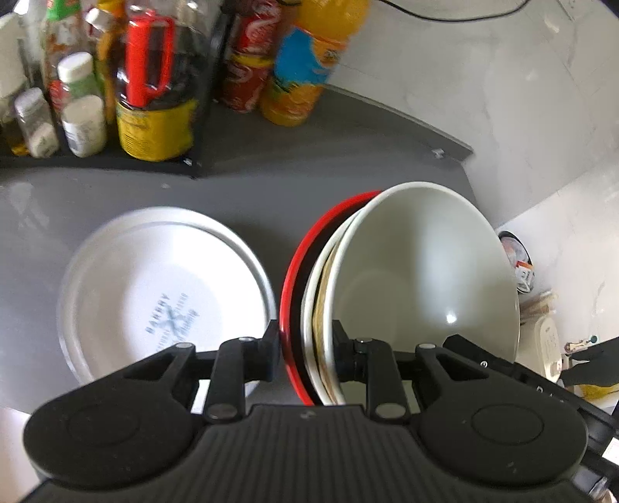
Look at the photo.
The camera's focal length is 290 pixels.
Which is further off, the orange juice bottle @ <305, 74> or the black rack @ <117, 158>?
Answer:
the orange juice bottle
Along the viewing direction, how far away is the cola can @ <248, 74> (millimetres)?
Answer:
329 mm
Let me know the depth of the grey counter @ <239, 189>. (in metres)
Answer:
0.342 m
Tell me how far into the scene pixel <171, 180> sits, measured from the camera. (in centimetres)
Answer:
31.2 cm
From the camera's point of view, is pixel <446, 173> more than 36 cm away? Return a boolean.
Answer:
true
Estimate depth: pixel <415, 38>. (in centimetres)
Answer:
33.4 cm
